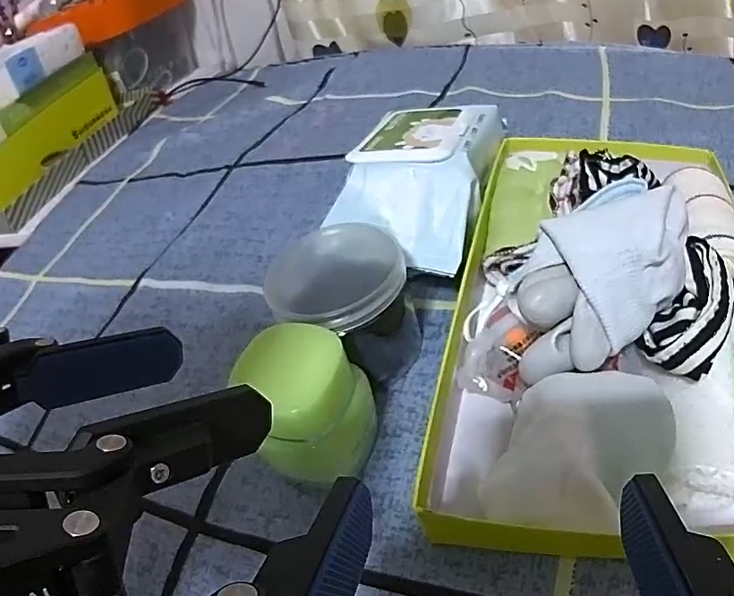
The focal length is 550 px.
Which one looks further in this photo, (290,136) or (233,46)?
(233,46)

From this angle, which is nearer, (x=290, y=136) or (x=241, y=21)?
(x=290, y=136)

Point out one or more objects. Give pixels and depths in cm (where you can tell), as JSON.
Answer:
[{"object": "clear round tub", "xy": [342, 279]}, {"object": "lime-green box", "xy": [605, 539], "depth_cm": 15.5}, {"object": "black-and-white striped sock", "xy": [690, 319], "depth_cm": 17.6}, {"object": "green lidded case", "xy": [306, 400], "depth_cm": 19.1}, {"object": "pale blue sock", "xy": [627, 270], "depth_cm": 17.4}]

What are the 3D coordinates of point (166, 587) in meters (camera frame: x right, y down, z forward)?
(-0.088, 0.113, 0.192)

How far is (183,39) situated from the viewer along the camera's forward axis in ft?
2.639

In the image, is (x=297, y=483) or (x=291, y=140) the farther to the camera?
(x=291, y=140)

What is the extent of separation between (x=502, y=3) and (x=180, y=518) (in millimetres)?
624

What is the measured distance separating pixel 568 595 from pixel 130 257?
13.79 inches

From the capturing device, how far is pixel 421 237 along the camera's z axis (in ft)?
0.870

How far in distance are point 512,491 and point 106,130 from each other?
0.688 metres

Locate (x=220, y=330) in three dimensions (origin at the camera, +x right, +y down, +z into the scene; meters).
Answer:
(-0.081, 0.017, 0.296)

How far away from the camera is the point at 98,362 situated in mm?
112

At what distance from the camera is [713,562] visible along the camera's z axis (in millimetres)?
69

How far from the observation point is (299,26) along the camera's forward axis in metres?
0.659

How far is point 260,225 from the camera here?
373mm

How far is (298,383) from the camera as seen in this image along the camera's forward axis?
7.71 inches

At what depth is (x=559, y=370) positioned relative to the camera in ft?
0.605

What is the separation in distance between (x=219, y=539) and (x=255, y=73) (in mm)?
627
